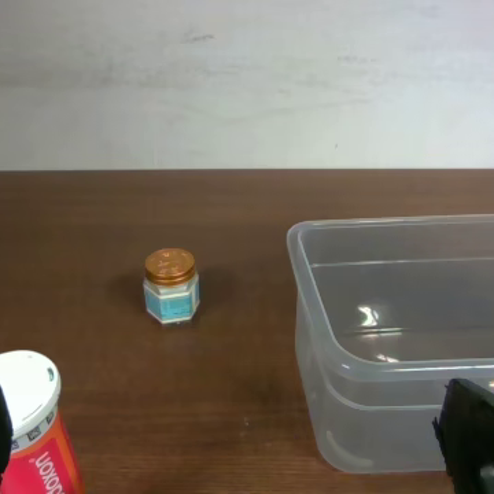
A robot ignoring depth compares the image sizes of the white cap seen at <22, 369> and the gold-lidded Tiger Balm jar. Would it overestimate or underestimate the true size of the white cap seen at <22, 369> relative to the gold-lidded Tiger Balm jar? overestimate
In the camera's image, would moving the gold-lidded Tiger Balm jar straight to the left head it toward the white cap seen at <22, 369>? yes
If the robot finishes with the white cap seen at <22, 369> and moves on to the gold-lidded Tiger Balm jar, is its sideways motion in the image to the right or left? right
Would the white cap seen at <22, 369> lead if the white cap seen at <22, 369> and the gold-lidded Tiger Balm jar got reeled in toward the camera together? yes
